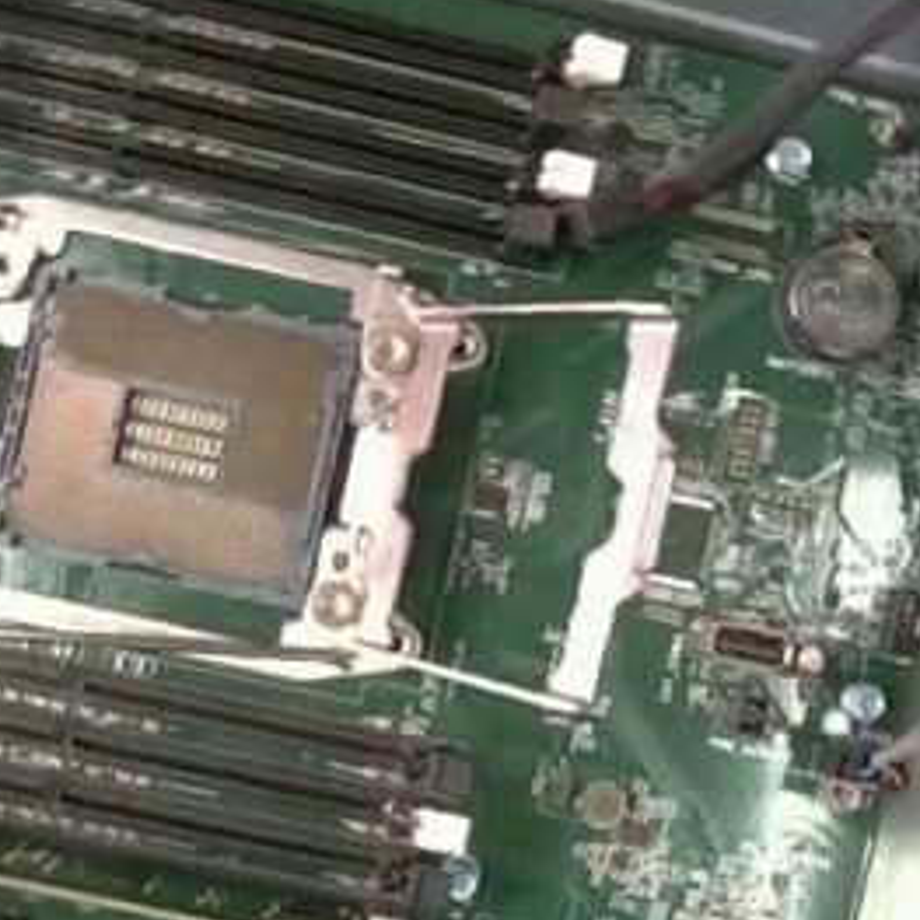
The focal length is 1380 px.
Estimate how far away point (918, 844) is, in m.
0.275
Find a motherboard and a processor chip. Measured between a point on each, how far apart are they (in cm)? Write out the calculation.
Motherboard: pixel (64, 585), depth ≈ 25.1 cm
Processor chip: pixel (173, 446), depth ≈ 25.0 cm
Gap in the image plane ≈ 3.2 cm
Depth gap = 25.1 - 25.0 = 0.1 cm
Distance = √(gap in the image plane² + depth gap²) = √(3.2² + 0.1²) = 3.2 cm
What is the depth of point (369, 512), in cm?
24.5
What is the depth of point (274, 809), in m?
0.251
